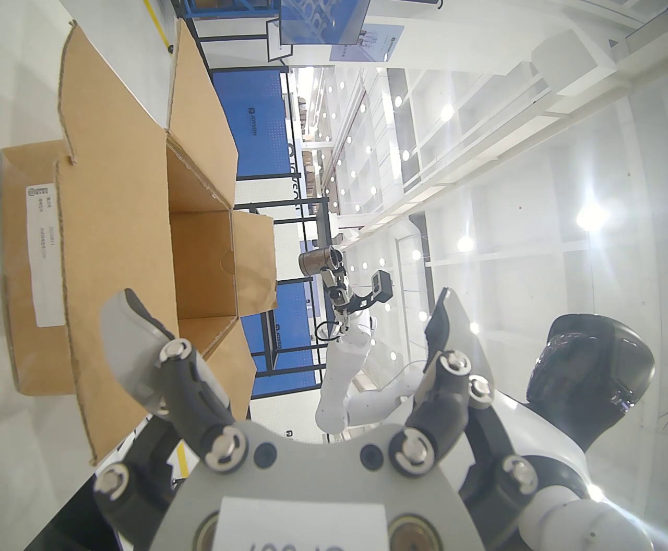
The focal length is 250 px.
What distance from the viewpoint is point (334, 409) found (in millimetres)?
681

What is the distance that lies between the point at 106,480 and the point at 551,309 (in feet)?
15.680

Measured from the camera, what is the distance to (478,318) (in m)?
4.233

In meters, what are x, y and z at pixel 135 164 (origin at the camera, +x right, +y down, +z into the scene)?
(-0.129, -0.081, 0.170)

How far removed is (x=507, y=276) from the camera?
392.9 cm

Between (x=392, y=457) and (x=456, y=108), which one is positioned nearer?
(x=392, y=457)

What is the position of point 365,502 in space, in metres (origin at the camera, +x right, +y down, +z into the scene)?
(0.010, 0.047, 0.051)

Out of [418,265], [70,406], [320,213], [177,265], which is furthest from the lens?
[418,265]

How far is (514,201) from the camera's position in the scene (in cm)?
378.0

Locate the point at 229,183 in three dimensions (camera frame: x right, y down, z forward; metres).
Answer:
(-0.165, -0.177, 0.455)

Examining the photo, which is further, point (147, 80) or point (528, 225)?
point (528, 225)

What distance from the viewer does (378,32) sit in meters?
2.482

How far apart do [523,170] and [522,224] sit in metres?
0.829

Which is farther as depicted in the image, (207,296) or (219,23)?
(219,23)

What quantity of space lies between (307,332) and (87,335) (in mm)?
3306

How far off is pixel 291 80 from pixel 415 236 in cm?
371.4

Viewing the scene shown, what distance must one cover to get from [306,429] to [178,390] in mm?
3885

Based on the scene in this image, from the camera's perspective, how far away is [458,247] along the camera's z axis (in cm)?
444.8

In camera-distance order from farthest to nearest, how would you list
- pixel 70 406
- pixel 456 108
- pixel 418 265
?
pixel 418 265
pixel 456 108
pixel 70 406

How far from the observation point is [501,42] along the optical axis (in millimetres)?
2560

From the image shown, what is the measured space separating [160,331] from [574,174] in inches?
189.93

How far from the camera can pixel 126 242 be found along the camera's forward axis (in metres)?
0.155

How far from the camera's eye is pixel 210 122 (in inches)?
12.66
